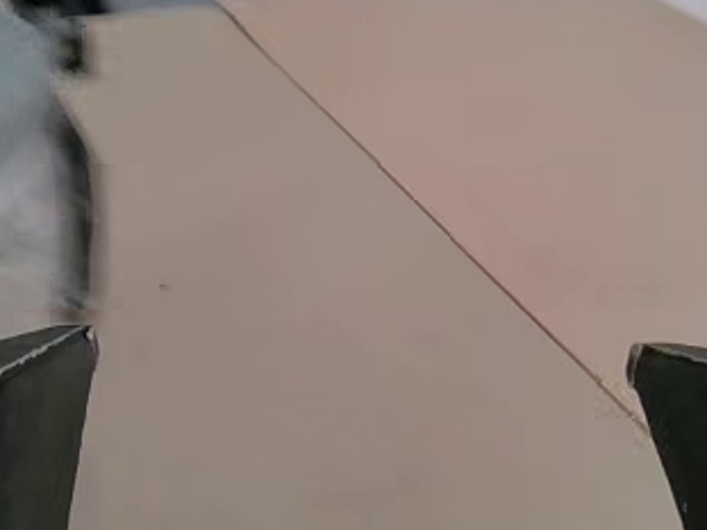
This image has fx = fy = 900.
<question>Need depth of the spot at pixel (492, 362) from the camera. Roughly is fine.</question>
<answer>The spot at pixel (492, 362) sits about 40 cm away.</answer>
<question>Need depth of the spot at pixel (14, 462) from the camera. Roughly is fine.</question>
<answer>The spot at pixel (14, 462) sits about 7 cm away.</answer>
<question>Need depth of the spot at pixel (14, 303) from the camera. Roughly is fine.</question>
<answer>The spot at pixel (14, 303) sits about 13 cm away.</answer>
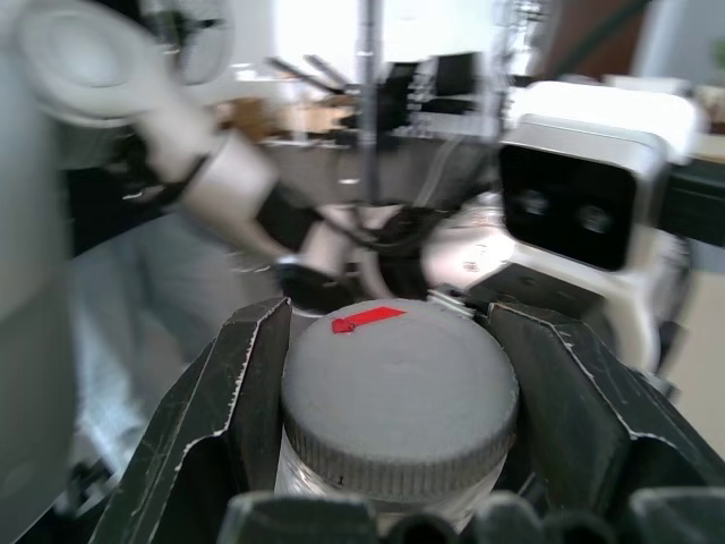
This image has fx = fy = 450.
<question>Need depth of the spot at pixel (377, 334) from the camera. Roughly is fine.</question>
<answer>The spot at pixel (377, 334) sits about 10 cm away.</answer>
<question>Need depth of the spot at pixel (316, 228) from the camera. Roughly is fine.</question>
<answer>The spot at pixel (316, 228) sits about 30 cm away.</answer>
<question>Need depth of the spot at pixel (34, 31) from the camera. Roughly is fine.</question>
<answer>The spot at pixel (34, 31) sits about 21 cm away.</answer>
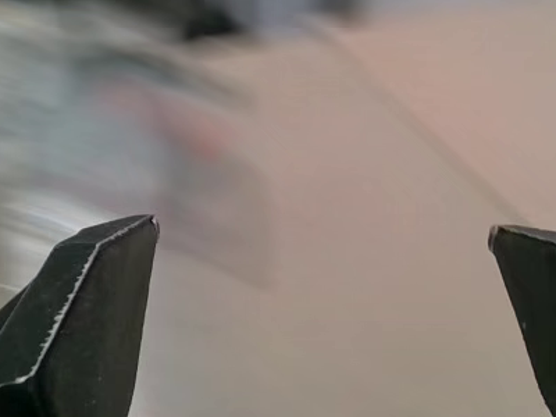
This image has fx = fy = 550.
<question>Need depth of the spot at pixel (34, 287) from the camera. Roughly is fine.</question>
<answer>The spot at pixel (34, 287) sits about 7 cm away.</answer>
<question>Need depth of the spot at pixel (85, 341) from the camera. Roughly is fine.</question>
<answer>The spot at pixel (85, 341) sits about 7 cm away.</answer>
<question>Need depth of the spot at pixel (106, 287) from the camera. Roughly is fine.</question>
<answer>The spot at pixel (106, 287) sits about 8 cm away.</answer>
